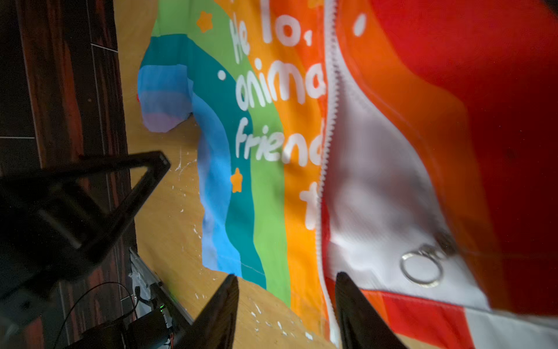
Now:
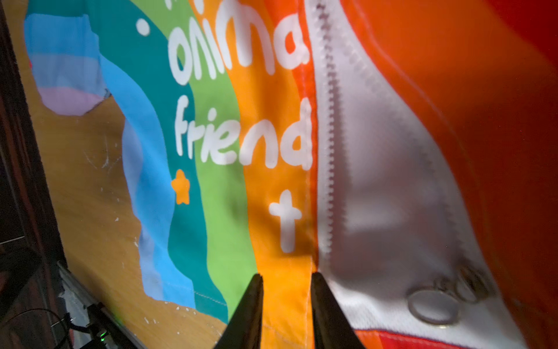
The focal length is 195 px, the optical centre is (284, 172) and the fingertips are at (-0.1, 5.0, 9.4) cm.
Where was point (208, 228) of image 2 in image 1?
[255, 209]
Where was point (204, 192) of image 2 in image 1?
[254, 183]
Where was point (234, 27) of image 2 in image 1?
[279, 77]
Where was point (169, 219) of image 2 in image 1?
[227, 203]
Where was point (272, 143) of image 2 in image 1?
[303, 148]
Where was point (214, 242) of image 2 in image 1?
[259, 220]
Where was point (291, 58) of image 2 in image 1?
[316, 91]
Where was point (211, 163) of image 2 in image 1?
[264, 160]
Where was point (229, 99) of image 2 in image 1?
[274, 119]
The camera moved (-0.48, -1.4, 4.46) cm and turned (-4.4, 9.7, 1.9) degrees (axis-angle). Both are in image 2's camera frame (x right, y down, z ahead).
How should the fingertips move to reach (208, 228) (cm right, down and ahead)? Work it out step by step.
Same point in image 1: (255, 209)
Lens distortion: small
With the camera's turn undone = (255, 209) rotated by (4.4, -9.7, -1.9) degrees = (222, 196)
Shift in y = 196 - 228 = -32 px
Pixels from centre = 196 - 172 = 24 px
Depth = (focal length * move down - pixels from centre * move ahead) / shift = (195 * (-1.4) - 24 * 4.46) / (-32) = (-273 - 107.04) / (-32) = -380.04 / (-32) = 11.9 cm
Right of the camera ≈ -4.7 cm
Down from the camera ≈ 3.2 cm
From the fingertips = (right, down, depth) - fingertips = (-4.7, 3.2, 11.9) - (-0.1, 5.0, 9.4) = (-4.6, -1.8, 2.5) cm
If I closed now, would that point be between the fingertips? no
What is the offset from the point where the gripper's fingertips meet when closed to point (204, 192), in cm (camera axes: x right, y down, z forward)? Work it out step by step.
Same point in image 1: (254, 183)
Lens distortion: small
With the camera's turn undone = (254, 183) rotated by (4.4, -9.7, -1.9) degrees = (219, 170)
Shift in y = 170 - 192 = -22 px
Pixels from centre = 170 - 172 = -2 px
Depth = (focal length * move down - pixels from centre * move ahead) / shift = (195 * (-1.4) - (-2) * 4.46) / (-22) = (-273 - (-8.92)) / (-22) = -264.08 / (-22) = 12.0 cm
Right of the camera = (x - centre x) * depth / focal length = (204 - 284) * 12.0 / 195 = -4.9 cm
Down from the camera = (y - centre y) * depth / focal length = (192 - 172) * 12.0 / 195 = 1.2 cm
From the fingertips = (right, down, depth) - fingertips = (-4.9, 1.2, 12.0) - (-0.1, 5.0, 9.4) = (-4.8, -3.8, 2.6) cm
If I closed now, would that point be between the fingertips? no
